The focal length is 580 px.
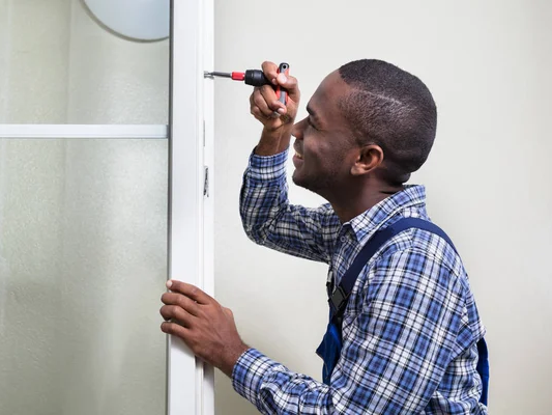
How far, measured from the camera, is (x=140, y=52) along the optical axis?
888mm

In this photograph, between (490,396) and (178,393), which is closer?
(178,393)

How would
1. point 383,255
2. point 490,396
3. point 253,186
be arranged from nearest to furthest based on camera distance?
point 383,255 < point 253,186 < point 490,396

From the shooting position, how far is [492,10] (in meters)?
1.48

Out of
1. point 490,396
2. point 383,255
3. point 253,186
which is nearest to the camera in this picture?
point 383,255

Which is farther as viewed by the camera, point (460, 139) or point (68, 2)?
point (460, 139)

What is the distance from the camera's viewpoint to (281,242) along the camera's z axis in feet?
3.77

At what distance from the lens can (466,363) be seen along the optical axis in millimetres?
855

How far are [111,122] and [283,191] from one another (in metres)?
0.37

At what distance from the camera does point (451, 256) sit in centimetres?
82

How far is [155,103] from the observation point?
0.88m

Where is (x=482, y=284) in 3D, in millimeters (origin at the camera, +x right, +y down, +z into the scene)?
(517, 194, 1457)

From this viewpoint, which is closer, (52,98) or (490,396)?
(52,98)

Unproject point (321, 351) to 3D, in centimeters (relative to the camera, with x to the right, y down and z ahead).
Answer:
(8, 25, 102)

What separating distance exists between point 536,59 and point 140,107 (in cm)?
107

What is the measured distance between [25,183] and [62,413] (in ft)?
1.15

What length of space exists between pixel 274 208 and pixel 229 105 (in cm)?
41

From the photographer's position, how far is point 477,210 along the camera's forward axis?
1.46 meters

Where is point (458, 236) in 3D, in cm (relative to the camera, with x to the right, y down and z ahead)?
(46, 7, 146)

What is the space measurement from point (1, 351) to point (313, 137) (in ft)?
1.92

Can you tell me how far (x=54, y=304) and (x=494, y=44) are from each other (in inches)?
47.5

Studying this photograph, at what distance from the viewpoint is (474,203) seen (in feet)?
4.78

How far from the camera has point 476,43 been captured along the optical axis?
1468 millimetres
